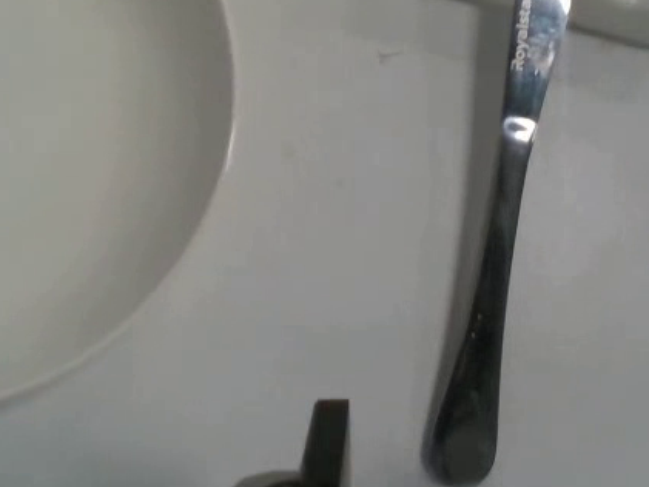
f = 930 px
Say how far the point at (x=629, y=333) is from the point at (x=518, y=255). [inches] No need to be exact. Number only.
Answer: 2
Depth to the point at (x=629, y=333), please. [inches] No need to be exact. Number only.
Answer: 12
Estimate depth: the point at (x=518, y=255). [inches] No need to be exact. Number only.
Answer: 12
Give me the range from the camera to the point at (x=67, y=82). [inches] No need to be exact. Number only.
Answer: 12
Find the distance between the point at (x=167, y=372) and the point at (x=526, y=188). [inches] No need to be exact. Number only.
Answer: 5
